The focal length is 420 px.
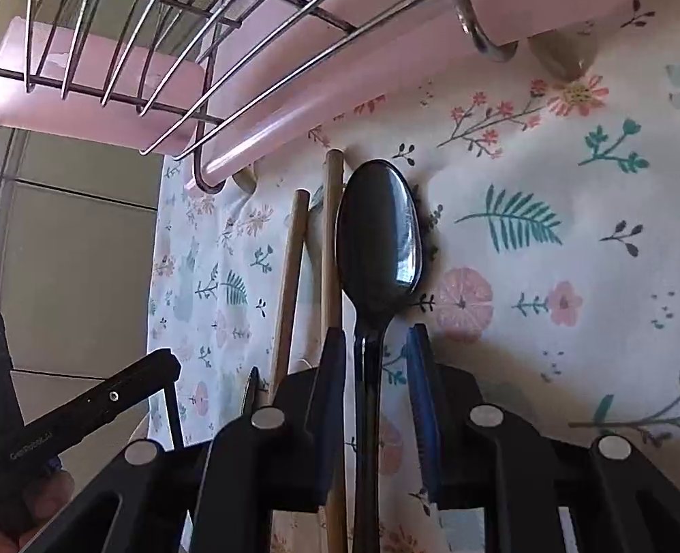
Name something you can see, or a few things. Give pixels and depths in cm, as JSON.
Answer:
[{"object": "spoon", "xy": [381, 234], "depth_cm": 13.5}]

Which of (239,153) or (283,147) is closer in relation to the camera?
(239,153)

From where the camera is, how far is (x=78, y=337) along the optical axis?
28.42 inches

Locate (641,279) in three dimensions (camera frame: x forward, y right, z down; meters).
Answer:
(0.080, 0.070, 0.002)

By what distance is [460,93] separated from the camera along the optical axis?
0.416ft

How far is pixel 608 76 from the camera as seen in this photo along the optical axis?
0.088 meters

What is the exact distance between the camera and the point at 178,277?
1.046 feet

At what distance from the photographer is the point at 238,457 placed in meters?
0.070

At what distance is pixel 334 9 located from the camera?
0.115 m

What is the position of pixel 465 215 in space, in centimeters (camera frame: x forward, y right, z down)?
(12.2, 3.8, -1.8)

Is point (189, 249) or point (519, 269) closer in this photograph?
point (519, 269)

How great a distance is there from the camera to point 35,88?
0.152m

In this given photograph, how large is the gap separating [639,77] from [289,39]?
0.123 meters

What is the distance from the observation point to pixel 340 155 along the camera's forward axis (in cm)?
16.6

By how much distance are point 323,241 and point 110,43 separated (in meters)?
0.160

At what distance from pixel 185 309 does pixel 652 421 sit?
290mm

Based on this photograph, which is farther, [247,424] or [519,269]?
[519,269]
